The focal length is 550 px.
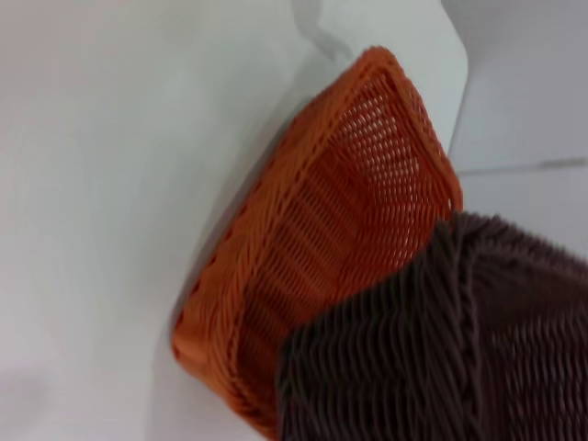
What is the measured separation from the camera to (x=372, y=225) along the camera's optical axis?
21.69 inches

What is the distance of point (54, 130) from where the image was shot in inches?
12.67

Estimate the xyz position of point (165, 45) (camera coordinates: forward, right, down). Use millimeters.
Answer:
(379, -91, -119)

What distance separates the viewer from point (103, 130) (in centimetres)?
34.4

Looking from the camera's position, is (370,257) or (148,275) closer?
(148,275)

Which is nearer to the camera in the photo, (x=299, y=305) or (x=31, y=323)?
(x=31, y=323)

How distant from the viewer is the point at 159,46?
37.5 cm

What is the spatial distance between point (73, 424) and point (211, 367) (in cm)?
9.5

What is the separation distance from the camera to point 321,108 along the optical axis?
16.53 inches

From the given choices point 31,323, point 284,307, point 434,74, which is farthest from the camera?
point 434,74

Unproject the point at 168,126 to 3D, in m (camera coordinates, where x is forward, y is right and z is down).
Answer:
(0.381, -0.090, -0.065)

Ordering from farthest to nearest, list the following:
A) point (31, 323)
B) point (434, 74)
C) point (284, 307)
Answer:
point (434, 74)
point (284, 307)
point (31, 323)

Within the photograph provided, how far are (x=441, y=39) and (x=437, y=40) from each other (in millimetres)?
13

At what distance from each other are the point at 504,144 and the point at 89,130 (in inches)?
22.70

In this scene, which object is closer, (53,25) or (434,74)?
(53,25)

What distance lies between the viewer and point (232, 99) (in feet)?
1.40

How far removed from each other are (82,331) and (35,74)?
15.0cm

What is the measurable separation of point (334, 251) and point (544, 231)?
31.6cm

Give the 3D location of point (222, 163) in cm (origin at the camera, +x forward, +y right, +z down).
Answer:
(41.8, -5.8, -4.4)

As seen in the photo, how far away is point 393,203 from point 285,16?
202 millimetres

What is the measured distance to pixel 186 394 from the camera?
39.4 centimetres

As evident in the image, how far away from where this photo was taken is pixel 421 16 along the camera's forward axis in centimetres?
67.2

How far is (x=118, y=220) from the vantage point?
0.35 meters
